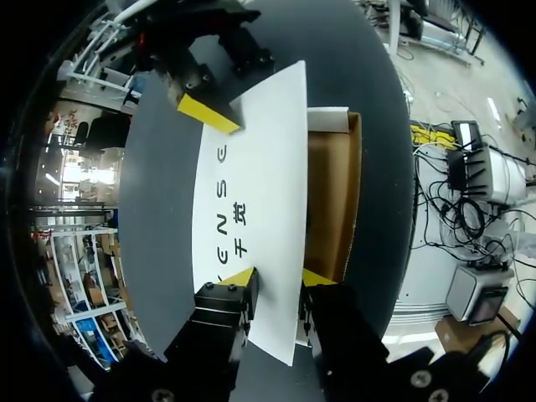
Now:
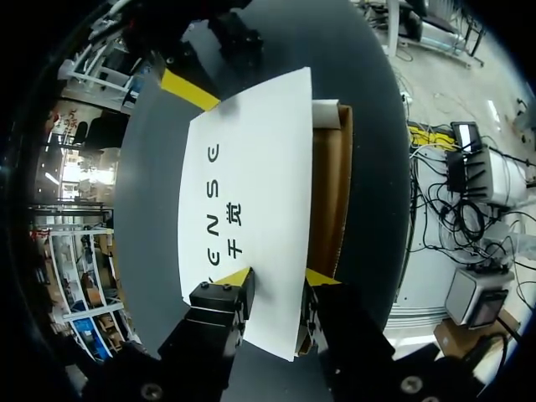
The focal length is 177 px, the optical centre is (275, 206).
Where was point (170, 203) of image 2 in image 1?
[181, 203]
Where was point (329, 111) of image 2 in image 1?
[338, 118]
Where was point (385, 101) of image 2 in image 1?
[391, 108]
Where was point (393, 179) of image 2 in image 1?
[397, 181]
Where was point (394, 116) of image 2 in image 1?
[399, 119]
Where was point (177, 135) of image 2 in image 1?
[186, 136]
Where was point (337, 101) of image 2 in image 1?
[347, 109]
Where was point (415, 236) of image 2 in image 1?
[417, 233]
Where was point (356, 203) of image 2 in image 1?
[364, 203]
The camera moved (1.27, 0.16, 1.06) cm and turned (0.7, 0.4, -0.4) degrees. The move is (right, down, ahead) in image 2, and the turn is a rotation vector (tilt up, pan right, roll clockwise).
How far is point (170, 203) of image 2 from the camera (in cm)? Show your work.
Match in image 1: (181, 203)
Lens distortion: too large to triangulate
Depth ~ 23.5 cm
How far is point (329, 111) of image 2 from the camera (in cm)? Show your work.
Match in image 1: (338, 118)
Lens distortion: too large to triangulate
Depth ~ 10.8 cm
